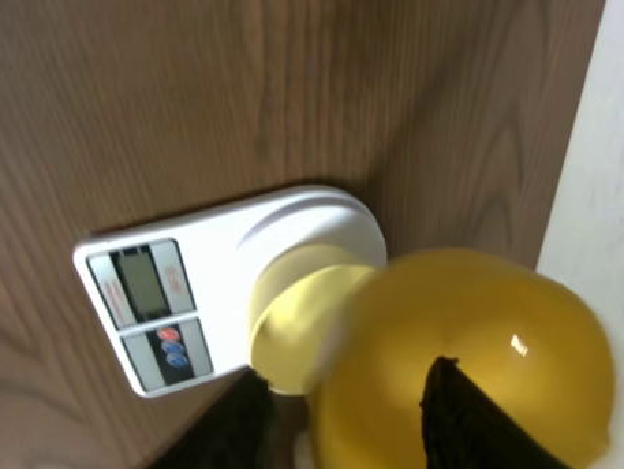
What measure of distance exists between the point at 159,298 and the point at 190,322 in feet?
0.107

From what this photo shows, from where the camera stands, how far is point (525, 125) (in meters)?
0.415

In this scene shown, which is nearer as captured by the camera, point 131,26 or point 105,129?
point 131,26

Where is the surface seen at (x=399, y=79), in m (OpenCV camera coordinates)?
(0.066, -0.116, 0.330)

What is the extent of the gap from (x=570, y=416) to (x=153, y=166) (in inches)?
10.48

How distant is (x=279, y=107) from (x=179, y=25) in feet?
0.257

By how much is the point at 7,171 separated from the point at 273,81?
0.162 m

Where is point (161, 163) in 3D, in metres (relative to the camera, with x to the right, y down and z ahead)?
(-0.095, -0.045, 0.290)

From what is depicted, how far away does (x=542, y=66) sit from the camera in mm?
385

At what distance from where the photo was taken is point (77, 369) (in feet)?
1.132

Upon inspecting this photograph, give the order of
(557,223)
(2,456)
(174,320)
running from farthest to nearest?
(557,223), (2,456), (174,320)

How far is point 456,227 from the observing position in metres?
0.450

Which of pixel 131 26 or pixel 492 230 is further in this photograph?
pixel 492 230

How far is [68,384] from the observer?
350 millimetres

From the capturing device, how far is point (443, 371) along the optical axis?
0.087 meters

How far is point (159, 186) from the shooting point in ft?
0.976

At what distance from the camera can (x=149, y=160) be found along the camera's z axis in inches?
11.26

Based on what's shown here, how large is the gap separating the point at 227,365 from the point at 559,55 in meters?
0.404

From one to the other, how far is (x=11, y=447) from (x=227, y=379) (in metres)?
0.168

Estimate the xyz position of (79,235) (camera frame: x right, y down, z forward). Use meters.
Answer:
(-0.147, 0.001, 0.293)

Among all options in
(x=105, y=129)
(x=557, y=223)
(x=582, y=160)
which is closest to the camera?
(x=105, y=129)

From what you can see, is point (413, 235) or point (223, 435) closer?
point (223, 435)

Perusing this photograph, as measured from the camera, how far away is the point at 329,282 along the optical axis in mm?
341
